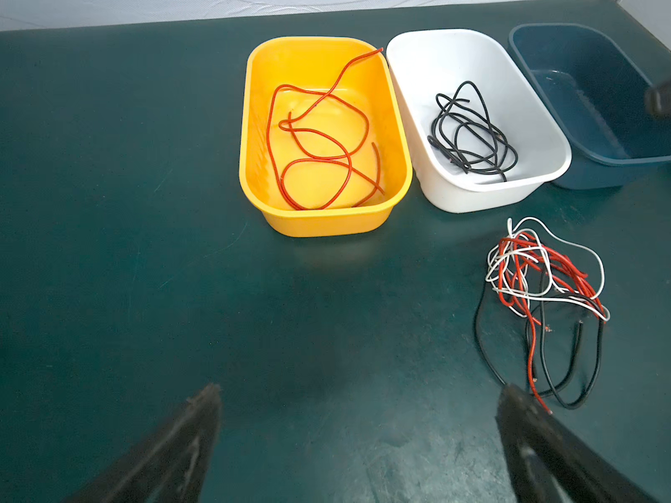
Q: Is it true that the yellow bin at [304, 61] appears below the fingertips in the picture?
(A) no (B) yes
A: A
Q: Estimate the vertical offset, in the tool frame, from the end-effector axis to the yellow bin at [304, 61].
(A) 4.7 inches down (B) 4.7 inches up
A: B
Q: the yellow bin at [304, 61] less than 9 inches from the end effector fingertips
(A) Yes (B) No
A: B
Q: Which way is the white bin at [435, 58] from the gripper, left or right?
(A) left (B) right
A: B
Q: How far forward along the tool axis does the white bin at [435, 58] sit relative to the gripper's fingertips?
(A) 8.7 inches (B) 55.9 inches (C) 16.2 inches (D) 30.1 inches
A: C
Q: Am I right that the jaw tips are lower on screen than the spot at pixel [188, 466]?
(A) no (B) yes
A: A
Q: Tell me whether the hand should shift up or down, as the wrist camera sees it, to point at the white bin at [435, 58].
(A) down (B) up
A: B
